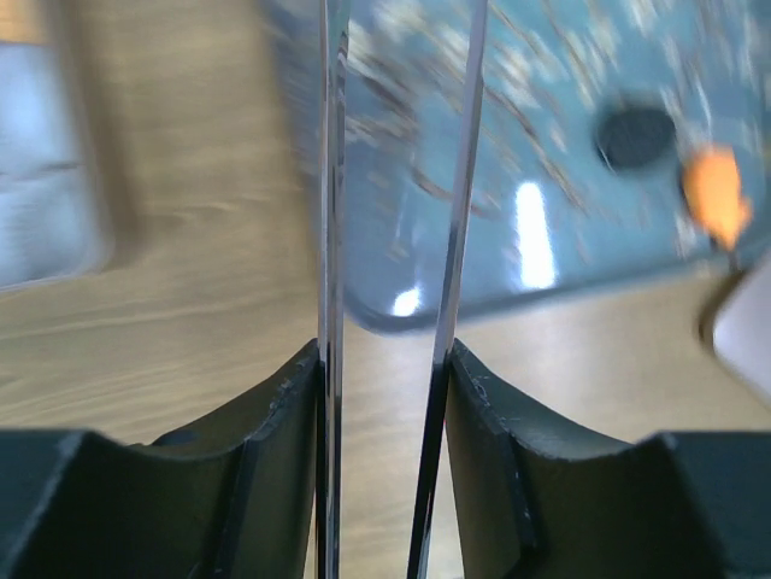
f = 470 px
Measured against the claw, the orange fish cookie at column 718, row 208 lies right.
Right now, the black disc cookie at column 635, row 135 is 24.2 cm from the gripper tips.
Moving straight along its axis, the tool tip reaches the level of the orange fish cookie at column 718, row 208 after 14.9 cm.
